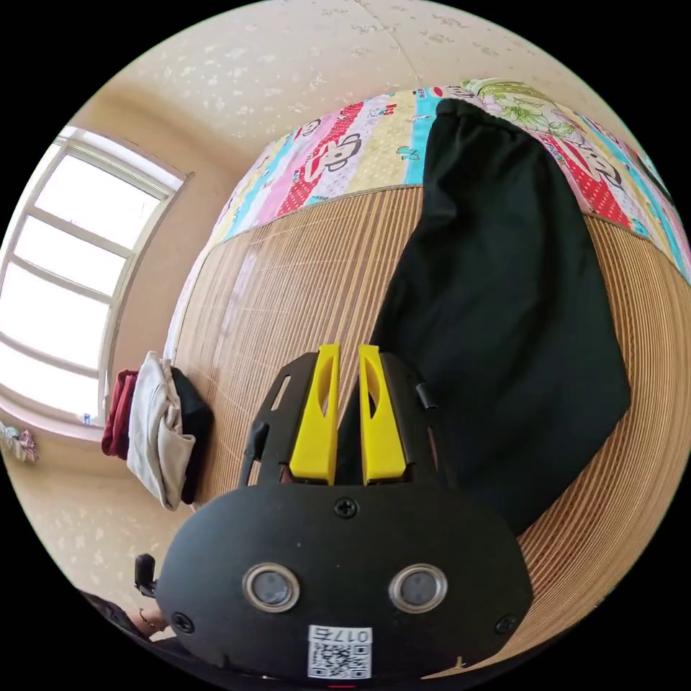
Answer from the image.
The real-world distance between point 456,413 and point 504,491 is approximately 84 millimetres.
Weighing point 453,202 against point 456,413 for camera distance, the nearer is point 456,413.
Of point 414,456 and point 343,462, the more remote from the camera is point 343,462.
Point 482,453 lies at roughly 132 millimetres from the camera.
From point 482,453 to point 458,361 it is 80 millimetres.
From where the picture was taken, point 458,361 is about 155 millimetres away.
